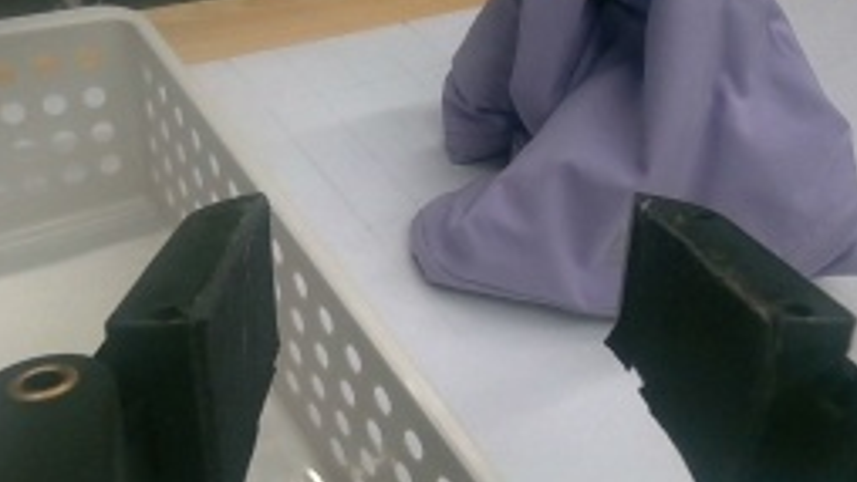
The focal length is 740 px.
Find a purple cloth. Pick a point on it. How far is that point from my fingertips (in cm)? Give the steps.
Where the fingertips would meet: pixel (444, 268), depth: about 10.8 cm
Purple cloth: pixel (632, 85), depth: about 28.7 cm
Forward = object depth - fingertip depth = 28.7 - 10.8 = 17.9 cm
Right of the fingertips: about 8.2 cm
Down from the fingertips: about -8.0 cm
Distance = sqrt(forward^2 + right^2 + down^2) = sqrt(17.9^2 + 8.2^2 + (-8.0)^2) = 21.3 cm
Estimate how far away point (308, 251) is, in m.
0.203
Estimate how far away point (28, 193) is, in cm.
29.2
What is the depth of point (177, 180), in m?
0.281
